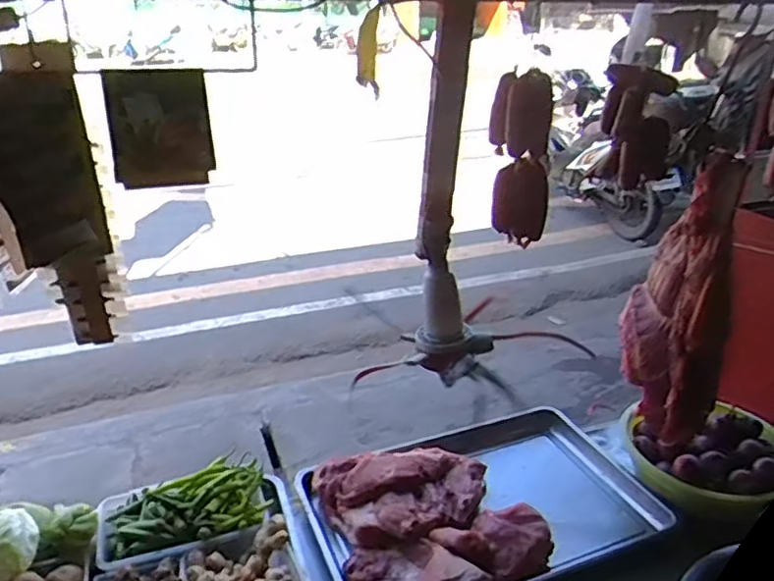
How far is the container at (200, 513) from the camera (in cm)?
105.8
